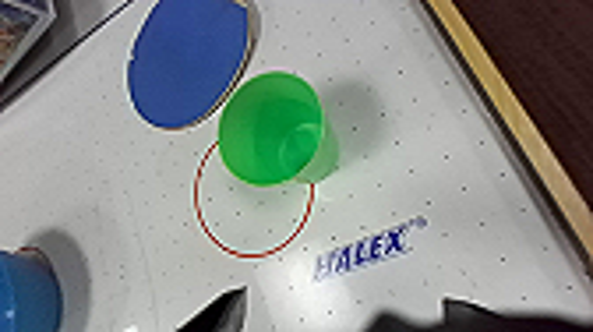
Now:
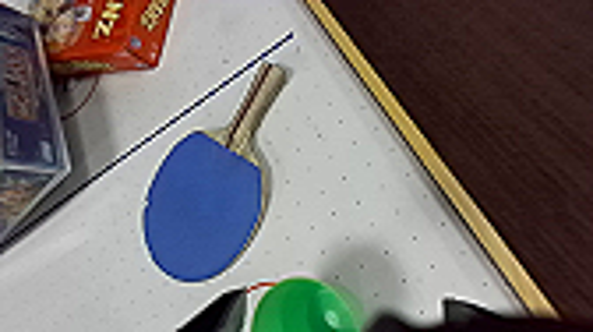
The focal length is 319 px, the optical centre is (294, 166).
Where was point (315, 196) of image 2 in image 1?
[302, 39]
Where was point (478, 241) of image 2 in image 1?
[463, 71]
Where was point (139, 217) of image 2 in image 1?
[125, 72]
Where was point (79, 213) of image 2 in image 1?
[67, 73]
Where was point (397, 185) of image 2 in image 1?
[387, 21]
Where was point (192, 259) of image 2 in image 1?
[174, 106]
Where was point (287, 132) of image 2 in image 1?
out of view
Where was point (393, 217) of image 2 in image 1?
[379, 53]
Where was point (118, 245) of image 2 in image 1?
[104, 101]
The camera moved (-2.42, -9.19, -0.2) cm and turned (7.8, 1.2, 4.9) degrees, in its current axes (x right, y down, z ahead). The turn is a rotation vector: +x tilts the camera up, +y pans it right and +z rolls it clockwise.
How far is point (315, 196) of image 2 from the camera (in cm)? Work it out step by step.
Same point in image 1: (302, 39)
Lens distortion: small
Corrected for the turn = (302, 39) rotated by (-7.8, -1.2, -4.9) degrees = (287, 87)
Shift in y = 87 − 196 = -109 px
Pixels from centre = 87 − 166 = -79 px
Depth = (focal length × move down − pixels from centre × move ahead) ÷ shift = (319 × (-9.19) − (-79) × (-0.2)) ÷ (-109) = (-2931.61 − 15.8) ÷ (-109) = -2947.41 ÷ (-109) = 27.0 cm
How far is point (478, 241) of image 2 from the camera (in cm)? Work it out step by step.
Same point in image 1: (463, 71)
Lens distortion: small
Corrected for the turn = (463, 71) rotated by (-7.8, -1.2, -4.9) degrees = (443, 104)
Shift in y = 104 − 241 = -137 px
Pixels from centre = 104 − 166 = -62 px
Depth = (focal length × move down − pixels from centre × move ahead) ÷ shift = (319 × (-9.19) − (-62) × (-0.2)) ÷ (-137) = (-2931.61 − 12.4) ÷ (-137) = -2944.01 ÷ (-137) = 21.5 cm
